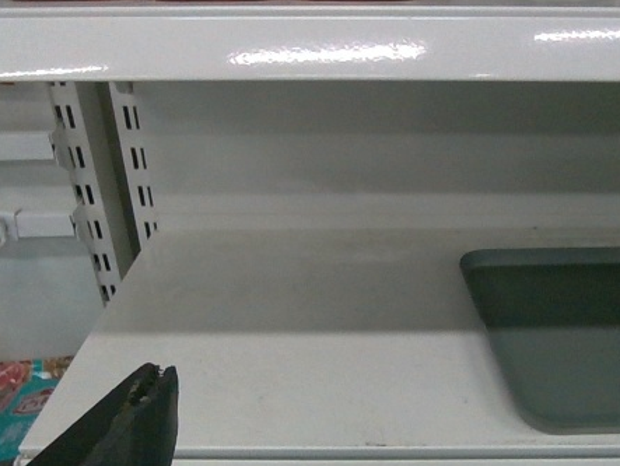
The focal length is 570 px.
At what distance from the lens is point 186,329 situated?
1.739 ft

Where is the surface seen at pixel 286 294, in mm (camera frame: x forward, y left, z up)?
(576, 23, -62)

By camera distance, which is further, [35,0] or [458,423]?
[458,423]

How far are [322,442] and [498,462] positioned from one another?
0.410ft

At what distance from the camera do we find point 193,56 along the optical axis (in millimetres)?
266

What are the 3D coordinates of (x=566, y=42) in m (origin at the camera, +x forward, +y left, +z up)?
(0.248, -0.115, 0.086)

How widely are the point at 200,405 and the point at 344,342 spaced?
5.35 inches

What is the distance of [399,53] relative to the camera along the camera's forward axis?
0.257 metres

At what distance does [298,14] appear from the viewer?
0.256 m

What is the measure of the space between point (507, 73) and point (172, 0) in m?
0.161

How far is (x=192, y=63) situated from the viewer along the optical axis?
267 mm

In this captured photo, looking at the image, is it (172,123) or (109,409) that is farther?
(172,123)

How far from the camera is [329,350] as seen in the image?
1.617ft

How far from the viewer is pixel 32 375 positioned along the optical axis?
0.770 metres

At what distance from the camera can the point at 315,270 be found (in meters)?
0.612

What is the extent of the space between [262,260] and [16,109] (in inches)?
12.07

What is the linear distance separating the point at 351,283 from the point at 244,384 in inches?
6.92

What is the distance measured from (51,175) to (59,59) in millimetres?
436

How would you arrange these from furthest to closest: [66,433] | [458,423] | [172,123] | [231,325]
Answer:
[172,123]
[231,325]
[458,423]
[66,433]

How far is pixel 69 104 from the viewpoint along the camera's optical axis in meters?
0.634

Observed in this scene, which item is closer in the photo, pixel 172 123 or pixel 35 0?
pixel 35 0

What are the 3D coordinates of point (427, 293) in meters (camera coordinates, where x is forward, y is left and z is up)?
(0.565, -0.120, -0.061)

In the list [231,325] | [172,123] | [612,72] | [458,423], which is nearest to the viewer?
[612,72]
